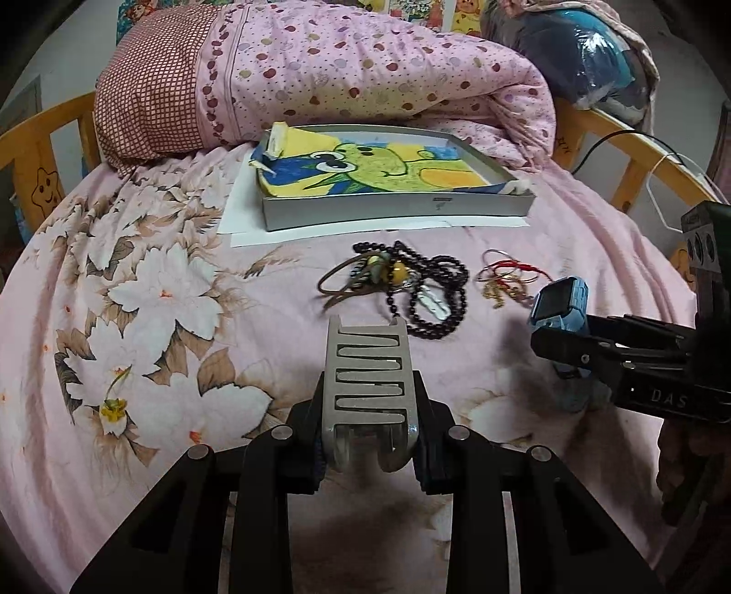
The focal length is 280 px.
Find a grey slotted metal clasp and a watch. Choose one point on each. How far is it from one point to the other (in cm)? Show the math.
Grey slotted metal clasp: at (368, 365), depth ≈ 9.4 cm
Watch: at (559, 311), depth ≈ 14.1 cm
Offset in the image plane ≈ 11.7 cm
Depth offset = 14.1 - 9.4 = 4.7 cm
Straight-line distance = √(offset in the image plane² + depth offset²) = √(11.7² + 4.7²) = 12.6 cm
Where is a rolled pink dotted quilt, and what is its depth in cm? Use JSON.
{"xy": [343, 68], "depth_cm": 31.0}
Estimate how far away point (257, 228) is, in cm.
25.3
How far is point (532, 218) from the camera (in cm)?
33.2
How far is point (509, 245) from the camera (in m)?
0.28
